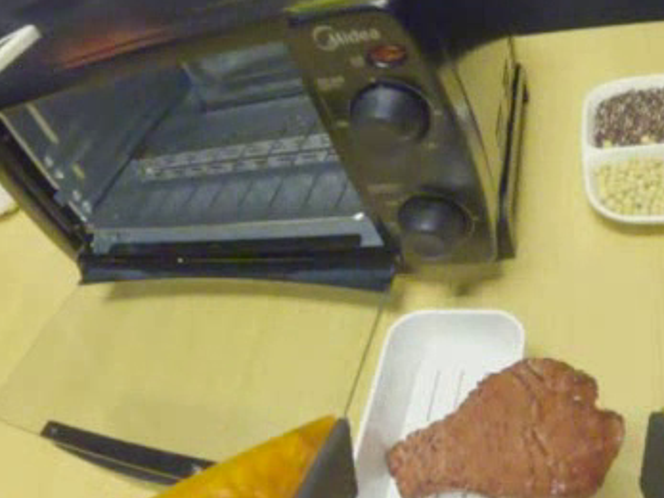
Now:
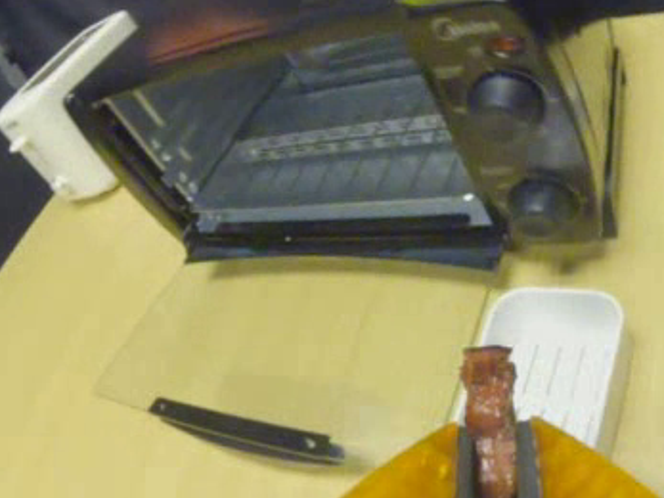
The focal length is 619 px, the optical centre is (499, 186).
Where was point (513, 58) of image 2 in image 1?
[395, 68]
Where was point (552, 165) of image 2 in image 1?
[439, 182]
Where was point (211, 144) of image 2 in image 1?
[106, 162]
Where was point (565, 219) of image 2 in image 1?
[456, 238]
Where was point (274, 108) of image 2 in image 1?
[173, 126]
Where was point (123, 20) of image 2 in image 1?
[29, 33]
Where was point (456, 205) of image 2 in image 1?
[347, 225]
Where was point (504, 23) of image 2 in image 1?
[385, 31]
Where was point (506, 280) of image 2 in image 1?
[399, 302]
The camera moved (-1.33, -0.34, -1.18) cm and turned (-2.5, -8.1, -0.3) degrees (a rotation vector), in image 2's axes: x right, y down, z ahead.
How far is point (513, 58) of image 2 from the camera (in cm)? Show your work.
Same point in image 1: (395, 68)
Lens distortion: too large to triangulate
Depth by eye ~ 26.6 cm
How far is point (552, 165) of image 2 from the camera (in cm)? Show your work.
Same point in image 1: (439, 182)
Lens distortion: small
With the camera's turn undone = (439, 182) rotated by (2.5, 8.1, 0.3) degrees = (527, 155)
Parallax in x = 527 - 552 = -25 px
Pixels from centre = 527 - 499 = 28 px
Depth = (focal length * move right - pixels from centre * move ahead) / parallax = (619 * (-1.33) - 28 * (-1.18)) / (-25) = (-823.27 - (-33.04)) / (-25) = -790.23 / (-25) = 31.6 cm
